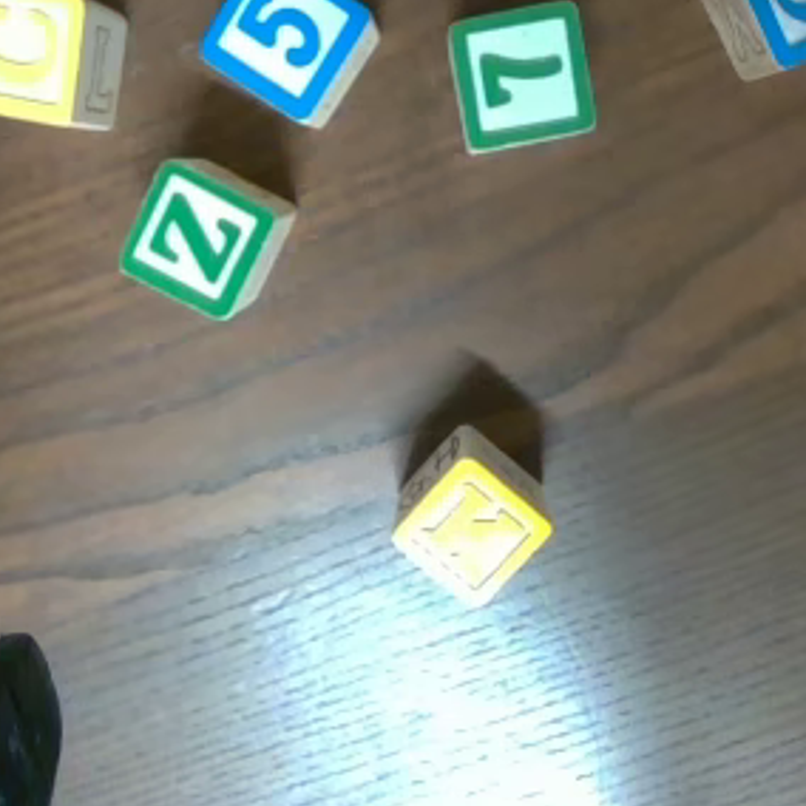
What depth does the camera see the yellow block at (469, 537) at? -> Approximately 23.4 cm
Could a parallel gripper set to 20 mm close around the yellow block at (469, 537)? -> Nope
